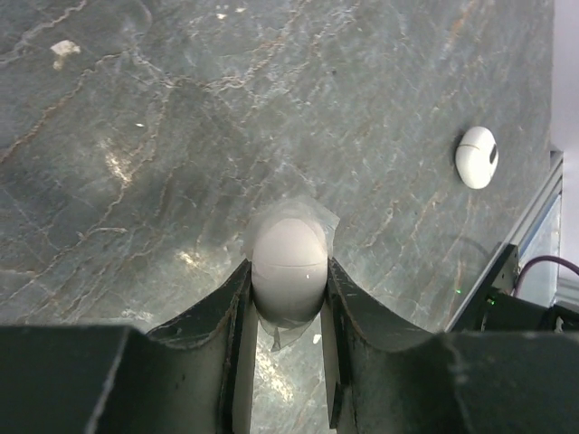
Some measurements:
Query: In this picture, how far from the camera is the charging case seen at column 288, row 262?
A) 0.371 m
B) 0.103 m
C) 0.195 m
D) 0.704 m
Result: B
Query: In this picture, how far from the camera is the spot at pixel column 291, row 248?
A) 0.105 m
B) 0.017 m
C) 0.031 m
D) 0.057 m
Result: A
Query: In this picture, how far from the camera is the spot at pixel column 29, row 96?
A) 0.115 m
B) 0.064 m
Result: A
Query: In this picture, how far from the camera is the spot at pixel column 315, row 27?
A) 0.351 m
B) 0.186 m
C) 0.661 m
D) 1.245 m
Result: B
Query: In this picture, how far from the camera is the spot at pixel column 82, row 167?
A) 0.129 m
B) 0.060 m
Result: A
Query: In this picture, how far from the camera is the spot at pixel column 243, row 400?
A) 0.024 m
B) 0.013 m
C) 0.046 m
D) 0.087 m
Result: D
